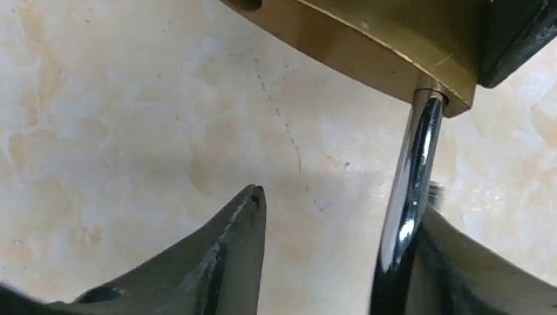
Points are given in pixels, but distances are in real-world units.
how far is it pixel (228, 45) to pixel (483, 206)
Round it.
Pixel (228, 45) and pixel (483, 206) sit about 13 centimeters from each other.

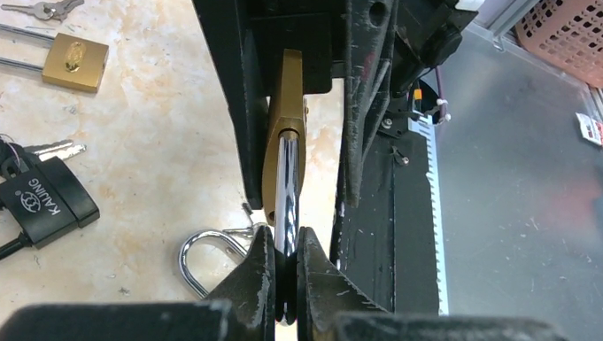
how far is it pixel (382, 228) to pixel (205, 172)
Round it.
Pixel (382, 228) and pixel (205, 172) sit about 19 centimeters from each other.

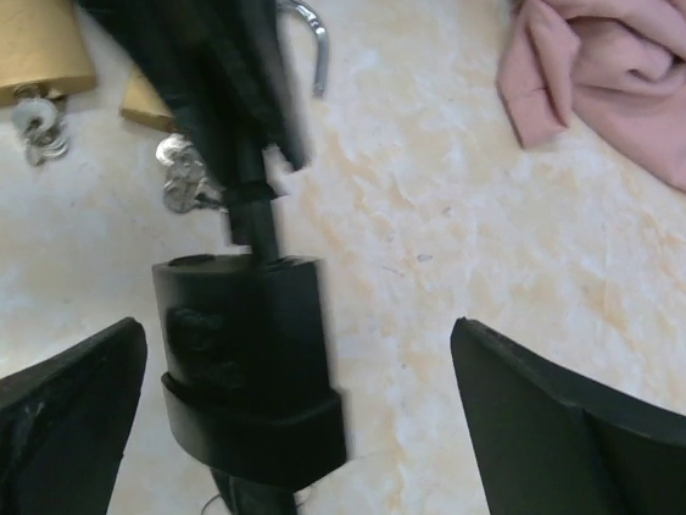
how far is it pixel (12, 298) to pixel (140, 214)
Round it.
Pixel (12, 298) and pixel (140, 214) sit about 7 centimeters from each other.

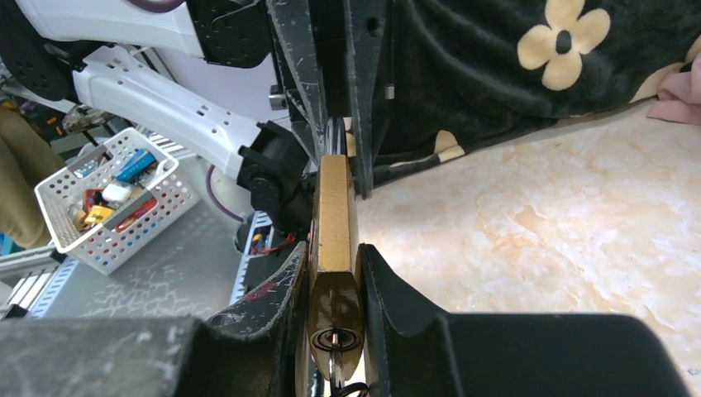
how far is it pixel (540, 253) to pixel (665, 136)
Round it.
Pixel (540, 253) and pixel (665, 136) sit about 23 centimeters from each other.

